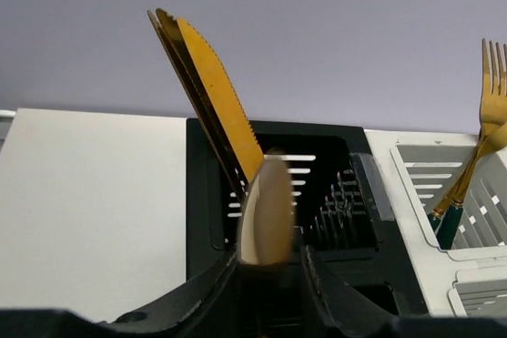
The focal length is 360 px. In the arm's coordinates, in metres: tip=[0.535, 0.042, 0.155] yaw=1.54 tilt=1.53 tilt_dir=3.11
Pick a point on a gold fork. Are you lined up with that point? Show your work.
Gold fork: at (497, 103)
Going straight down, the gripper lands at: (272, 252)
Offset right in the picture ≈ 0.135 m
Offset up in the picture ≈ 0.112 m
Picture right, in the arm's axes = (cos(yaw), sin(yaw)) = (cos(1.54), sin(1.54)) = (0.031, 1.000)
Picture up, in the arm's axes = (-sin(yaw), cos(yaw)) = (-1.000, 0.031)
Move = offset right × picture right + offset up × picture up = 0.135 × (0.031, 1.000) + 0.112 × (-1.000, 0.031) = (-0.108, 0.138) m
New position = tip + move = (0.535, 0.042) + (-0.108, 0.138) = (0.427, 0.180) m
Length of the move = √((-0.108)² + 0.138²) = 0.175 m
Lined up (within 0.02 m)? 0.175 ≥ 0.02, so no
